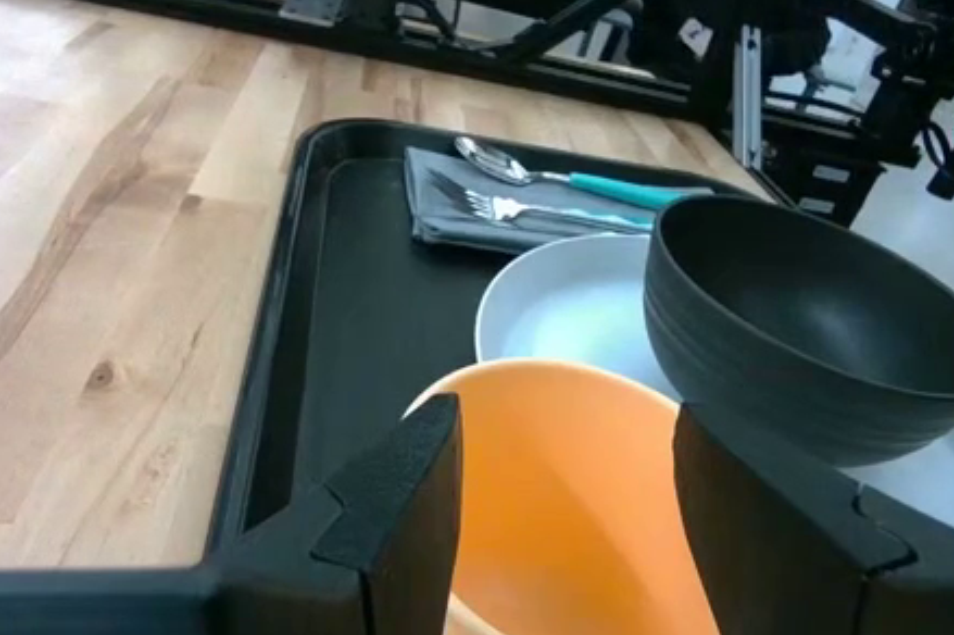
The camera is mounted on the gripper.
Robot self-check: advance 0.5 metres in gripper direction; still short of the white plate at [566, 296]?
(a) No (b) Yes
(a)
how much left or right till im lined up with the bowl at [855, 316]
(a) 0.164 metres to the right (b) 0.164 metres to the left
(a)
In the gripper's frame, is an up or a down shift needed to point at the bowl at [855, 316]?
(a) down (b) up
(a)
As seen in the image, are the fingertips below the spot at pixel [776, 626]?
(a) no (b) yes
(a)
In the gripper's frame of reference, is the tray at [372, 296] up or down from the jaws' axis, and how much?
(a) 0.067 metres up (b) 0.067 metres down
(b)
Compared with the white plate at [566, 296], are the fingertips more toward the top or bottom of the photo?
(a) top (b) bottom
(b)
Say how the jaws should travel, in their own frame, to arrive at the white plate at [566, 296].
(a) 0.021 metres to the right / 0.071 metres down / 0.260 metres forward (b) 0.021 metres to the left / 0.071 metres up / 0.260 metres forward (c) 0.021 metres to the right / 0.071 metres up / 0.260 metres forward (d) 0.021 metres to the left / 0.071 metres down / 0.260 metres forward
(a)
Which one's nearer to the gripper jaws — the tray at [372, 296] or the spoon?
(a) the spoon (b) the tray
(b)
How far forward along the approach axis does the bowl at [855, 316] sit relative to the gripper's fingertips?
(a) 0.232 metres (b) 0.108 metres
(a)
